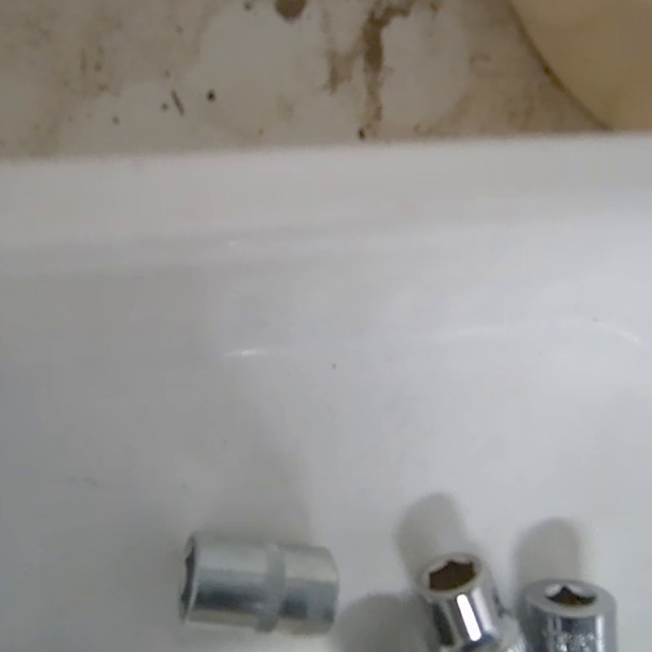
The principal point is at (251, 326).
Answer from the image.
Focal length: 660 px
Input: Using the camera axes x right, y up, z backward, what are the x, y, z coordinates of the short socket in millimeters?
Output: [-1, -39, -116]
